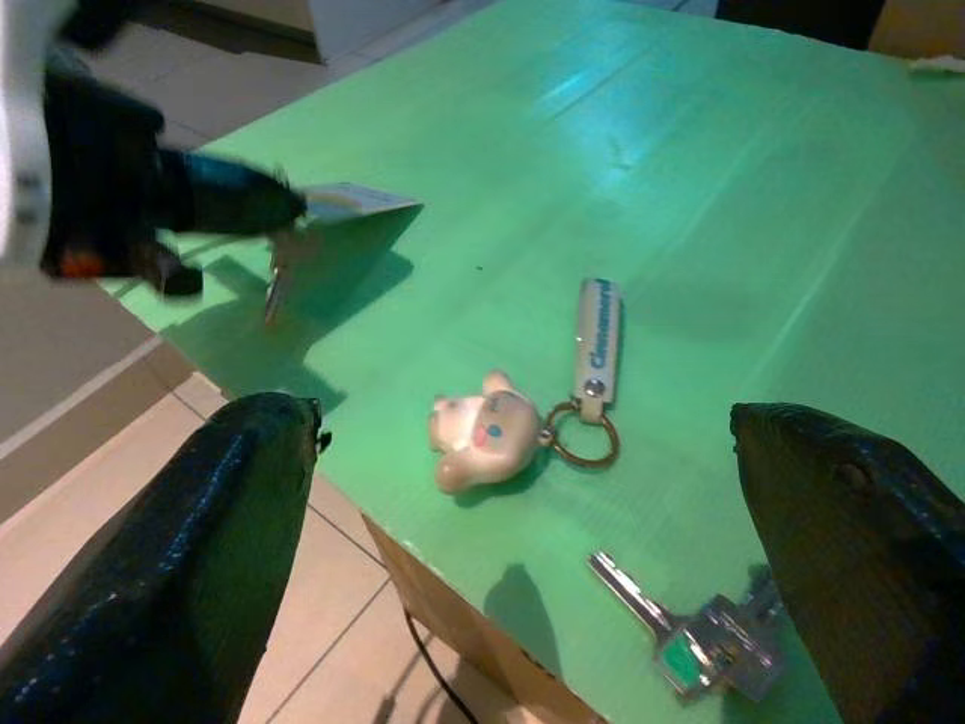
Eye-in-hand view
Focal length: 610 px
Estimate the camera's range to the plush keychain @ x=490, y=433. Give it in millimeters. Number only. 204
How broad is the white tag @ x=597, y=332? Give it in millimeters. Number only. 16
Measure the plush keychain @ x=490, y=433 to the white tag @ x=597, y=332, straight line. Give it in millimeters. Number only. 70
